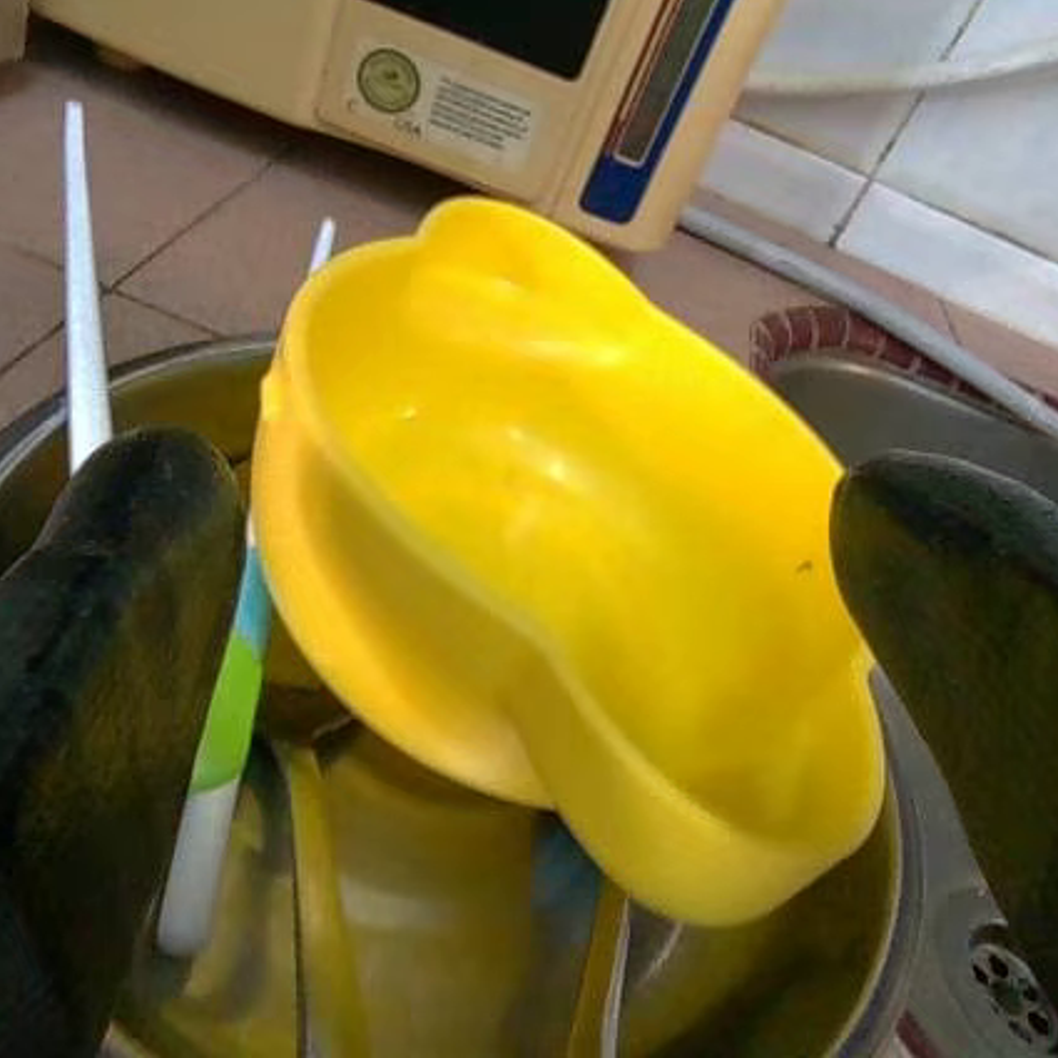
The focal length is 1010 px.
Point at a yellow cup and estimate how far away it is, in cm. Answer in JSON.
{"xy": [543, 521], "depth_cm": 19.4}
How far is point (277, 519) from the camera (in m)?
0.14
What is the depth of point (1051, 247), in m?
0.46
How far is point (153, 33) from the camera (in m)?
0.30
